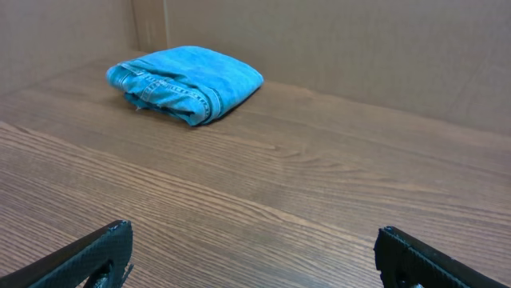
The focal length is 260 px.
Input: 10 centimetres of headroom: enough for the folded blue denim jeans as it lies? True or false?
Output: true
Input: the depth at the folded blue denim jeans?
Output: roughly 42.3 centimetres
